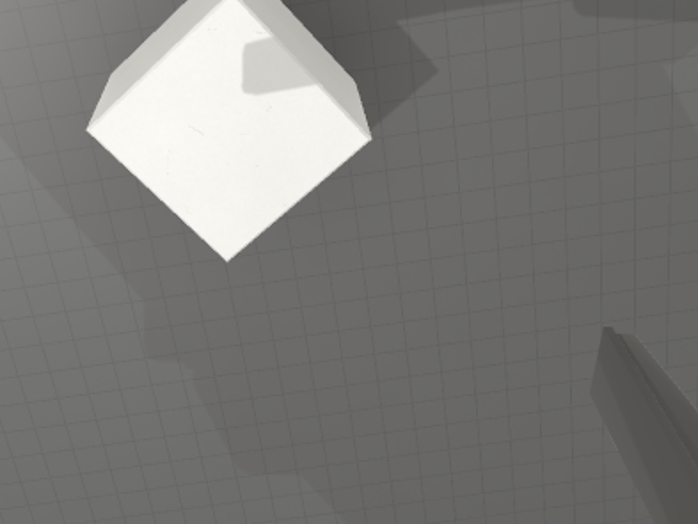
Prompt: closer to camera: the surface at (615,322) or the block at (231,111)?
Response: The block at (231,111)

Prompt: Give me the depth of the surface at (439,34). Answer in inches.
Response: 9.4 in

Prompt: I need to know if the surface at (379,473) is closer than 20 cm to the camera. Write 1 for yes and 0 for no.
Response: 0

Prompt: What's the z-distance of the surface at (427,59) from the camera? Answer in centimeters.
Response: 24.2 cm

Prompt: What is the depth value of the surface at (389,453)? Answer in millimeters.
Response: 292 mm

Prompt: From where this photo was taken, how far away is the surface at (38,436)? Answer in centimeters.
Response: 28.1 cm

